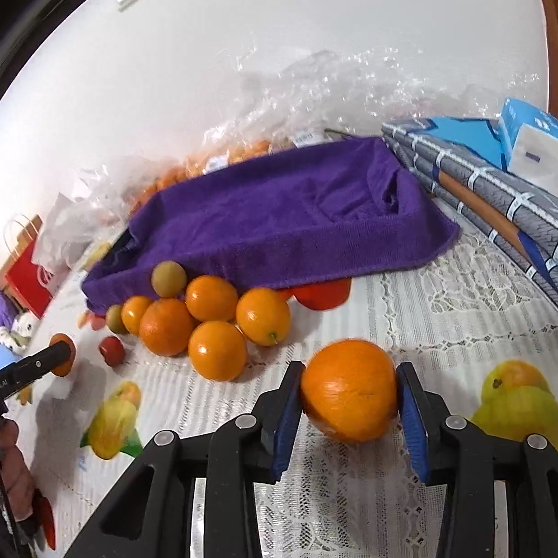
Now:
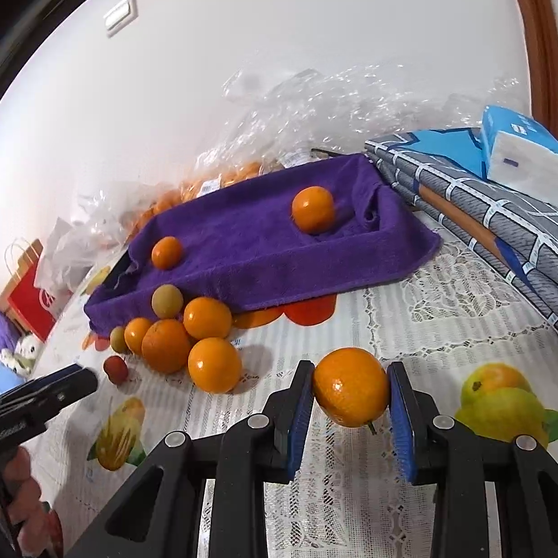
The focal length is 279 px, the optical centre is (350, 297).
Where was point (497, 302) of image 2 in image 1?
[517, 297]
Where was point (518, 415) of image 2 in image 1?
[536, 415]
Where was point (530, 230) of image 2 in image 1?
[556, 226]
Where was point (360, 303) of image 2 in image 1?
[377, 289]
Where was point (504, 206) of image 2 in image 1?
[529, 199]
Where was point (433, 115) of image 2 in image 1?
[449, 103]
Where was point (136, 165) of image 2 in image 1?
[141, 140]
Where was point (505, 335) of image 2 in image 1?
[525, 331]
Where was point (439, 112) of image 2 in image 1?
[456, 101]
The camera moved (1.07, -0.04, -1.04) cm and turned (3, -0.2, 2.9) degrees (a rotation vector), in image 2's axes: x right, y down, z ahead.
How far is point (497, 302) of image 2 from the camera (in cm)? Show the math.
Same point in image 1: (517, 297)
Lens distortion: too large to triangulate
Depth by eye ≈ 16.4 cm
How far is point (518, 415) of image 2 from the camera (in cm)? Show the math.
Same point in image 1: (536, 415)
Lens distortion: too large to triangulate
Depth by eye ≈ 11.1 cm
